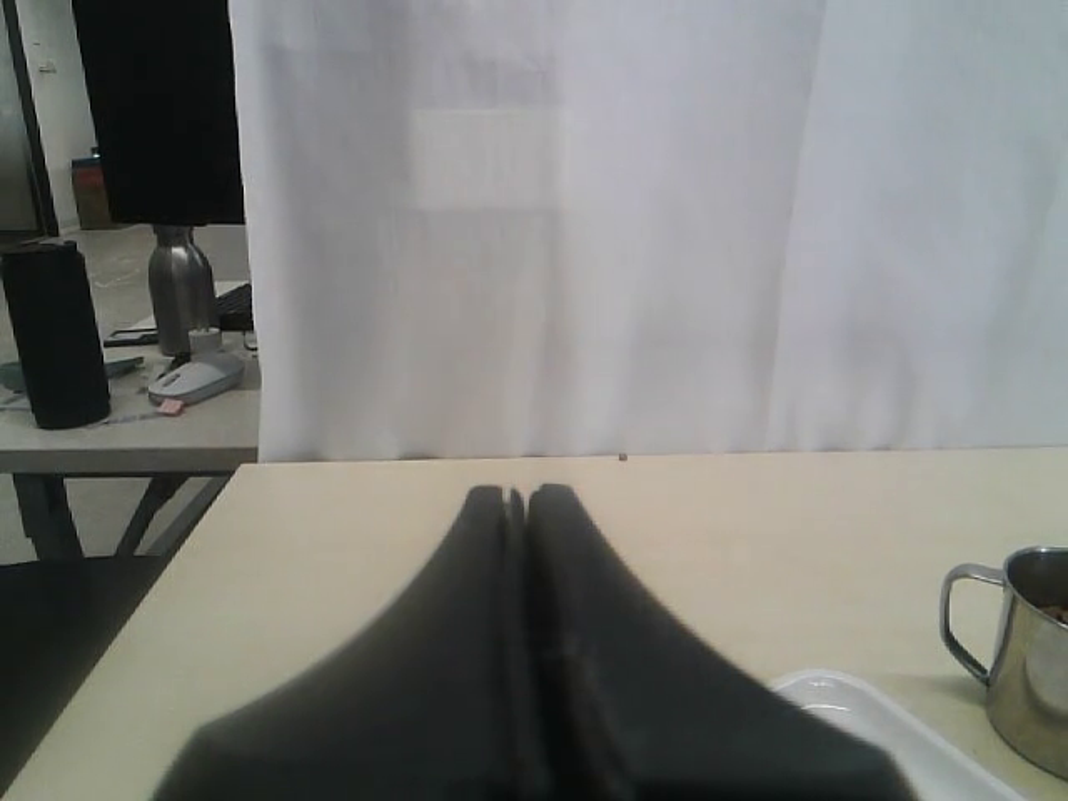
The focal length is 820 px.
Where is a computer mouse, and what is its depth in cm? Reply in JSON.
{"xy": [212, 374], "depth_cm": 97.8}
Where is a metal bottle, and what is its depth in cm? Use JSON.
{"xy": [179, 271], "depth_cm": 109.8}
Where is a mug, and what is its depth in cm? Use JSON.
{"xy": [1025, 680], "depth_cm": 38.4}
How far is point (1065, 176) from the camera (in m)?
0.627
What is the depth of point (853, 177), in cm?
62.6
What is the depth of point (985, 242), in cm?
64.6
